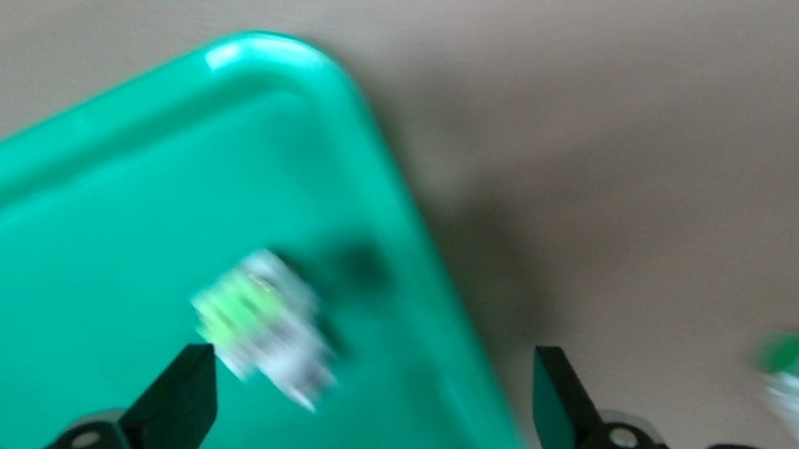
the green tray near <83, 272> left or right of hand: left
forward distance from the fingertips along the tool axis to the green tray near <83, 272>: 8.5 centimeters
